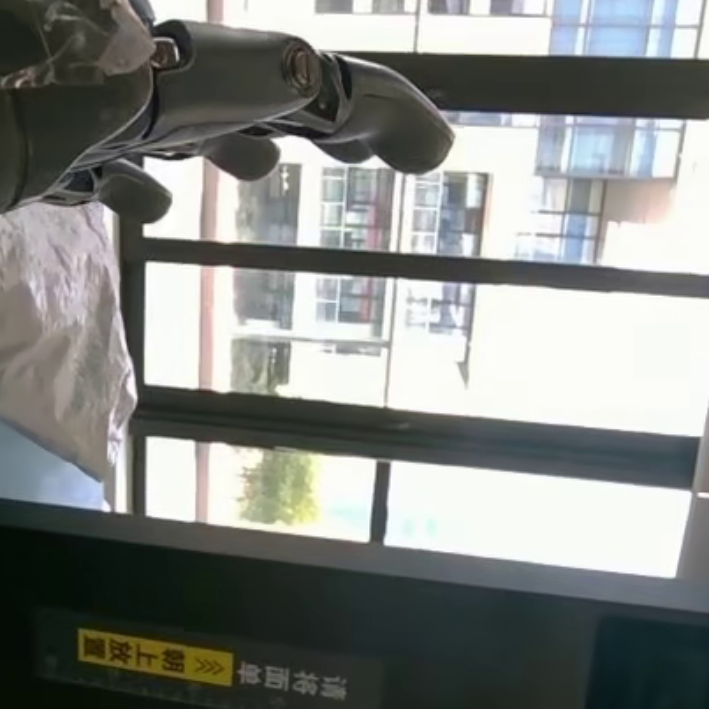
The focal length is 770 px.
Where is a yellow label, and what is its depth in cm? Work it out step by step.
Pixel: (157, 658)
Edges: (79, 645), (233, 670)
Apparent span = sqrt((233 - 79)**2 + (670 - 645)**2) = 156 px
True span ~ 8.6 cm
Distance from the camera = focal length * true span / apparent span = 770 * 8.6 / 156 = 42.4 cm
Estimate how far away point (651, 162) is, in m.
1.835
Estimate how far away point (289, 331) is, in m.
2.134
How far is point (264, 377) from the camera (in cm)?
217.1
